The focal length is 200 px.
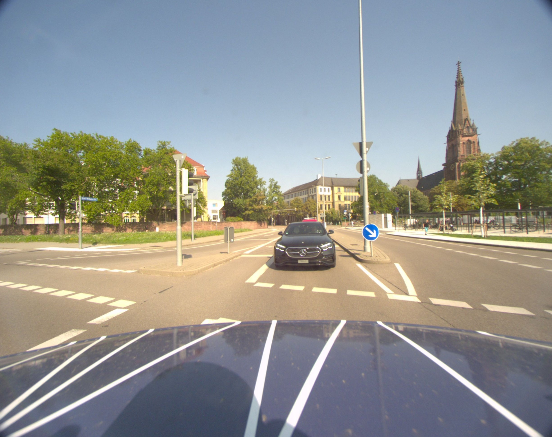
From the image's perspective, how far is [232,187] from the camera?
66900 mm

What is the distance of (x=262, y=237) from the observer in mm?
23539

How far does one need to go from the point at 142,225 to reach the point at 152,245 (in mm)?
29895

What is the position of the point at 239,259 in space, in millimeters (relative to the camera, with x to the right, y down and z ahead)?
(-1667, 1852, 9306)

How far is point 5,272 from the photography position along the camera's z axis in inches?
293

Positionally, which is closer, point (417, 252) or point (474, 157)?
point (417, 252)

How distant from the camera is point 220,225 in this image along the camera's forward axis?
4817 centimetres

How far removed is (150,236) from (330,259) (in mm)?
21360

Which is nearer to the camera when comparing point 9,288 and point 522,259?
point 9,288

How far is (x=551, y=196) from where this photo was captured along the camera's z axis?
45.6 metres

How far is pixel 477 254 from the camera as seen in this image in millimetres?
8894

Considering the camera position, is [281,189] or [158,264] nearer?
[158,264]

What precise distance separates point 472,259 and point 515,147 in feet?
224

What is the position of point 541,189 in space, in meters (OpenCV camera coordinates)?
(58.76, -6.56, 45.71)

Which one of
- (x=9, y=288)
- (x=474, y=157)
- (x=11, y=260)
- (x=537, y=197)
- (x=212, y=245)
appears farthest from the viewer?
(x=474, y=157)

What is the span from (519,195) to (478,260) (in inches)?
2490

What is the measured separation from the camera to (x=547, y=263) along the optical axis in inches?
272

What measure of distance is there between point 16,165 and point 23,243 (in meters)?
29.3

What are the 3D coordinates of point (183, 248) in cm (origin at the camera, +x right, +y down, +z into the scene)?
(-696, 222, 1532)

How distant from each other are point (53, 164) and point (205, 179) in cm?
3849

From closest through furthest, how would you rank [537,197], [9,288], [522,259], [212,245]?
[9,288]
[522,259]
[212,245]
[537,197]

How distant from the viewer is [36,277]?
6.63 m

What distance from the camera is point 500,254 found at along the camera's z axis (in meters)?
8.84
